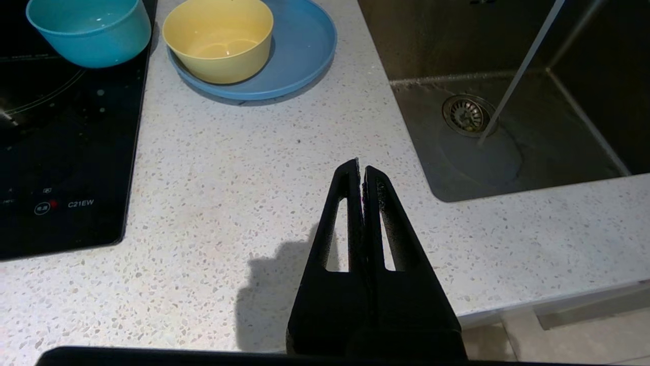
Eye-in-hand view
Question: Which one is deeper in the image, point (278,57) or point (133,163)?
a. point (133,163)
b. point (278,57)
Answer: b. point (278,57)

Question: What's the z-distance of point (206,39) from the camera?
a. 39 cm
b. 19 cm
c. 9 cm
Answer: a. 39 cm

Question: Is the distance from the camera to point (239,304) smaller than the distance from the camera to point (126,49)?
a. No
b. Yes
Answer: b. Yes

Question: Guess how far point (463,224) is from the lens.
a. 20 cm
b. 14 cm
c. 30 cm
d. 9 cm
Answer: c. 30 cm

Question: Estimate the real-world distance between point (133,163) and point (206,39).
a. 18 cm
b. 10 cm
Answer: a. 18 cm

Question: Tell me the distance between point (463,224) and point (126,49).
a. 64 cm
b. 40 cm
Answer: b. 40 cm

